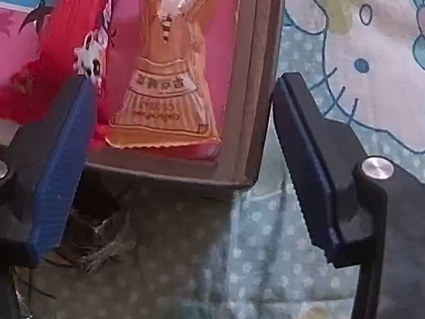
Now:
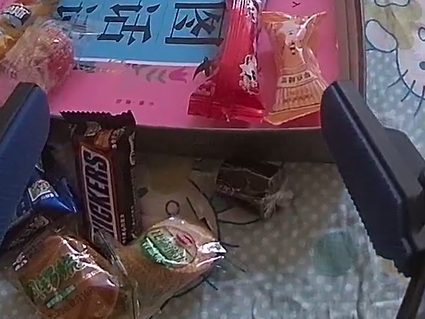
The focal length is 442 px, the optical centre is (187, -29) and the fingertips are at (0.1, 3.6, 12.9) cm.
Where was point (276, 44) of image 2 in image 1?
[145, 6]
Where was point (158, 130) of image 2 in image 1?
out of view
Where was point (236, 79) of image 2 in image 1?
[66, 60]
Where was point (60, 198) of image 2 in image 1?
out of view
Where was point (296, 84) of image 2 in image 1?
[157, 94]
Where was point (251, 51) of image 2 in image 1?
[100, 23]
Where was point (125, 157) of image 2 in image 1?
out of view
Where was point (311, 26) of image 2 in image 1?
out of view
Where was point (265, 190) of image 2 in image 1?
[89, 245]
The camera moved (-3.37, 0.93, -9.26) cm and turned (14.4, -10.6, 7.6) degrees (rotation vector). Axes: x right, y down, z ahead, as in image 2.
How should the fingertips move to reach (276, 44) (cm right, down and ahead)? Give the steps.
Match in image 1: (145, 6)
Lens distortion: small
Without the rotation = (145, 6) rotated by (-14.4, 10.6, -7.6) degrees = (240, 123)
Disparity in y = 123 − 44 = 79 px
Pixels from centre = 123 − (-29) = 152 px
Depth = (focal length × move down − pixels from centre × move ahead) ÷ disparity = (442 × 0.93 − 152 × (-9.26)) ÷ 79 = (411.06 − (-1407.52)) ÷ 79 = 1818.58 ÷ 79 = 23.0 cm
Right of the camera = (x − centre x) × depth ÷ focal length = (276 − 187) × 23.0 ÷ 442 = 4.6 cm
Down from the camera = (y − centre y) × depth ÷ focal length = (44 − (-29)) × 23.0 ÷ 442 = 3.8 cm
From the fingertips = (right, down, depth) − fingertips = (4.6, 3.8, 23.0) − (0.1, 3.6, 12.9) = (4.5, 0.2, 10.1) cm
Would the fingertips close on that exact spot? no
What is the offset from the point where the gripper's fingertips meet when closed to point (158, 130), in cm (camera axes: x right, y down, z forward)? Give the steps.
Match in image 1: out of view, so can't triangulate
Depth by eye ≈ 20.4 cm
Right of the camera ≈ -1.4 cm
Down from the camera ≈ 7.7 cm
From the fingertips = (right, down, depth) − fingertips = (-1.4, 7.7, 20.4) − (0.1, 3.6, 12.9) = (-1.5, 4.1, 7.5) cm
Would the fingertips close on that exact spot? no
